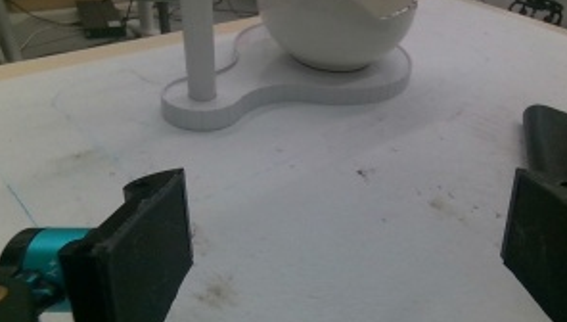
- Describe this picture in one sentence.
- Two black gripper fingers frame a scuffed white tabletop, with a rounded white container and an upright post on a curvy pale base at the far side.
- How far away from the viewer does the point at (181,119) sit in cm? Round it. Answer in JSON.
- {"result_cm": 29}
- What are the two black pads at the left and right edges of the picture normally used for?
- Gripping objects
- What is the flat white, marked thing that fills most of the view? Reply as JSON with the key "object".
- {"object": "tabletop"}
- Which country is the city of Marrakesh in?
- Morocco
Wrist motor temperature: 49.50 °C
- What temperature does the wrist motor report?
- The wrist motor reports 49.50 °C.
